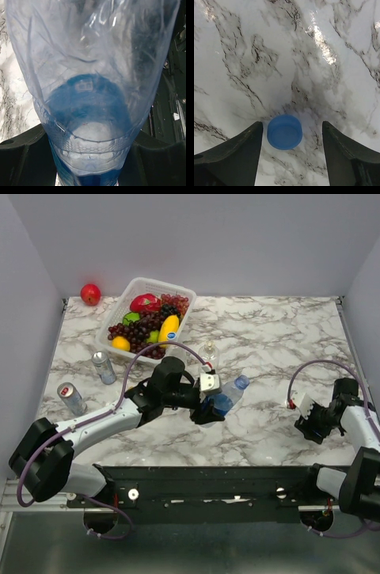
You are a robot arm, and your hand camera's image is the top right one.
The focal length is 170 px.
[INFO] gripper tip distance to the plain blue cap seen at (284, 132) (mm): 11
